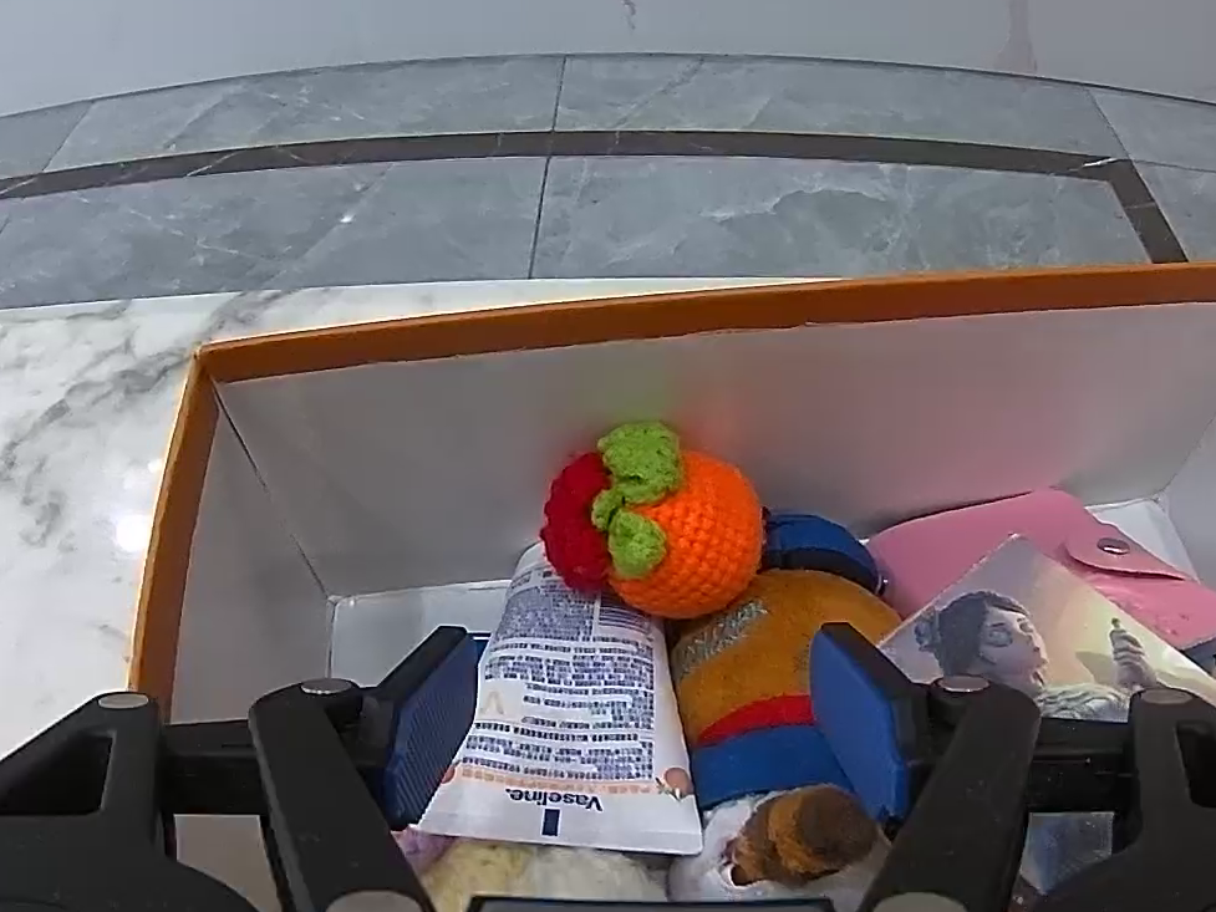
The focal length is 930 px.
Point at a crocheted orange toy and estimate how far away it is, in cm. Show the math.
Location: (655, 523)
Edge pixels: (551, 484), (760, 553)
Span in pixels = sqrt((760 - 551)**2 + (553 - 484)**2) = 220 px
Physical span ~ 5.2 cm
Depth = focal length * physical span / span in pixels = 930 * 5.2 / 220 = 22.0 cm
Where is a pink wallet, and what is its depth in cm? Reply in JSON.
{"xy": [931, 550], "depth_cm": 25.5}
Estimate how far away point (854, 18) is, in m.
1.192
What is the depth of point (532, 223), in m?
1.017
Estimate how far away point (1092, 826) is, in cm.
13.6
